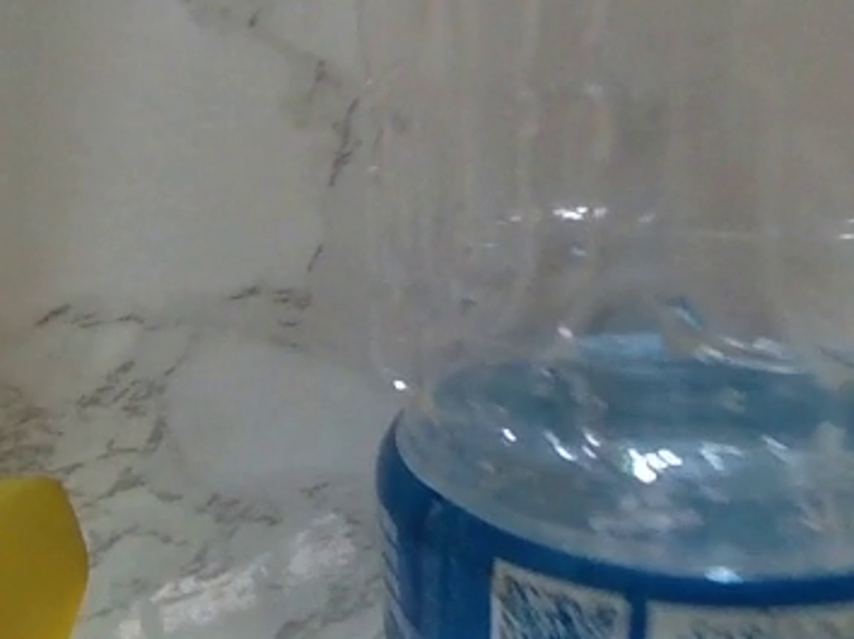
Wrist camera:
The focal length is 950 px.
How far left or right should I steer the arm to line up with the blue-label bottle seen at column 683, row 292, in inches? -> right by 0.7
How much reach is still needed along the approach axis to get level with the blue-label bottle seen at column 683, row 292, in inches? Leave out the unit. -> 1.7
